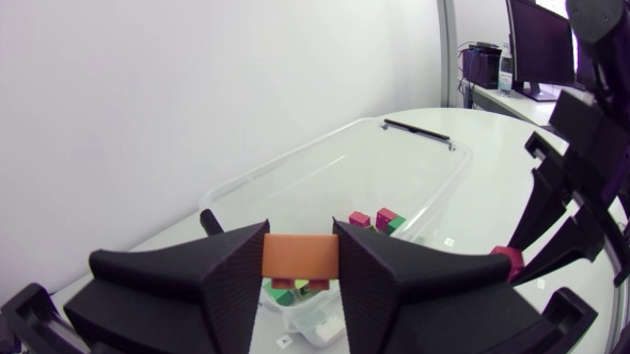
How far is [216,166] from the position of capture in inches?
21.02

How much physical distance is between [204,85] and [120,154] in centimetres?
23.3

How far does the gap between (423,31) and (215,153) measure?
1.169 meters

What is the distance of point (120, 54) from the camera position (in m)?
0.300

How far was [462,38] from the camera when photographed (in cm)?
138.8

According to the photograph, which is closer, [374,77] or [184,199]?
[184,199]

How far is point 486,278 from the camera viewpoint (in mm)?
39

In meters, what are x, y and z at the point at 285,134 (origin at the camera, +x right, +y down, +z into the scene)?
(-0.079, -0.114, 0.646)

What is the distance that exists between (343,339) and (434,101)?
142.0 centimetres

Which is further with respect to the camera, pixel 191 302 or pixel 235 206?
pixel 235 206

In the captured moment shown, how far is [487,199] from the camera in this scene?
1.334 feet

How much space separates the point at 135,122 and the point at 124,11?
0.231 m

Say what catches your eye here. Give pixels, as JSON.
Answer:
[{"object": "clear container", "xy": [438, 171]}]

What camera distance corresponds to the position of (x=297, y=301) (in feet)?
0.996

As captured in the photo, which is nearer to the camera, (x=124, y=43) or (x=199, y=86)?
(x=124, y=43)

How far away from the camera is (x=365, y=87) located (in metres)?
0.818

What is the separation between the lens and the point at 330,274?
3.63 inches

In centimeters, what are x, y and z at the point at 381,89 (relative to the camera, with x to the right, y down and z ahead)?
(26.7, -34.3, 88.4)
